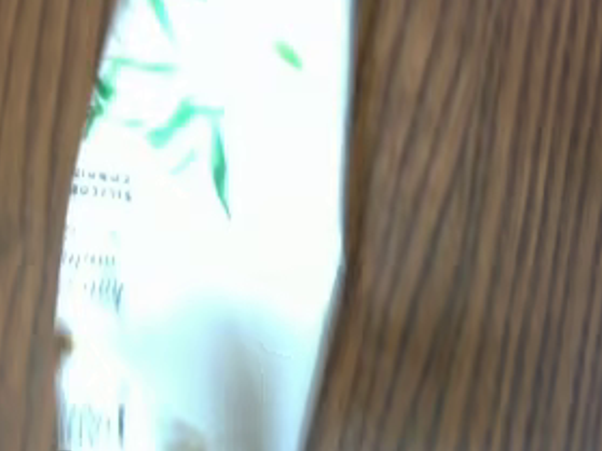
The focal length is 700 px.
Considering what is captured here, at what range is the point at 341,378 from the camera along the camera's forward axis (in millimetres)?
183

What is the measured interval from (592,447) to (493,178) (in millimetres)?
68

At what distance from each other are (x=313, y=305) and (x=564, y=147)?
72 millimetres

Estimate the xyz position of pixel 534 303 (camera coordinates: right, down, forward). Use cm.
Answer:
(5.6, 1.9, 17.7)

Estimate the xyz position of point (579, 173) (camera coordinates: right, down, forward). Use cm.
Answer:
(6.6, -1.2, 17.7)

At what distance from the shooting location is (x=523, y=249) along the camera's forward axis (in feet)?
0.583

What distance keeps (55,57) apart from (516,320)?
0.479 feet

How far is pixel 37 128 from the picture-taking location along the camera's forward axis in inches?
7.86

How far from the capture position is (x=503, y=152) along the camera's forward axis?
18.0cm

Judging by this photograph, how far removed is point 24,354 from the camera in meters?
0.196

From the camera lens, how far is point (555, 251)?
0.177m

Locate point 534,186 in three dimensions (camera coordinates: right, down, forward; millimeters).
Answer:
(56, -9, 178)

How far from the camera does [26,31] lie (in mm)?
202

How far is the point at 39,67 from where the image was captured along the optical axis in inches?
7.89

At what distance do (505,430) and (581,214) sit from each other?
5.5cm

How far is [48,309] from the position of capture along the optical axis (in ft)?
0.643

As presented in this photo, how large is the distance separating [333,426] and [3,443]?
9.7cm
